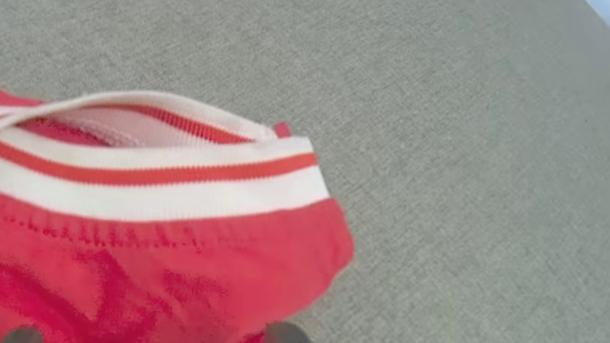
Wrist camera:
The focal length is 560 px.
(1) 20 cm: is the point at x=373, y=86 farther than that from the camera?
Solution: Yep.
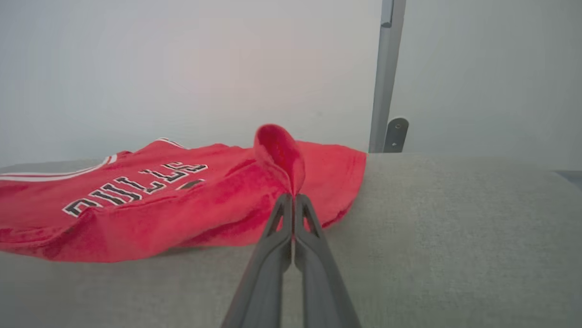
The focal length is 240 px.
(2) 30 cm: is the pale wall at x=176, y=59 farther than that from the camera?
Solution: Yep.
